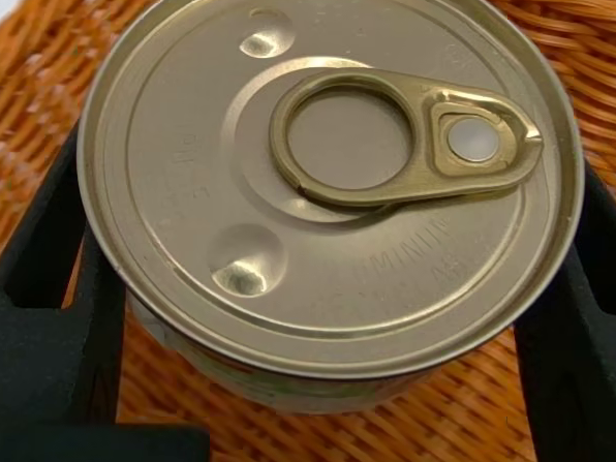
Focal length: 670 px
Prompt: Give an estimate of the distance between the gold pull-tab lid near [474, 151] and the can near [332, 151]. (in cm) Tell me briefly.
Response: I'd say 1.9 cm.

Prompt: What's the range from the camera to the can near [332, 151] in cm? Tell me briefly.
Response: 9.0 cm.

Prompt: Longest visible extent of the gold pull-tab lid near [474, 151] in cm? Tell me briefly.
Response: Maybe 3.6 cm.

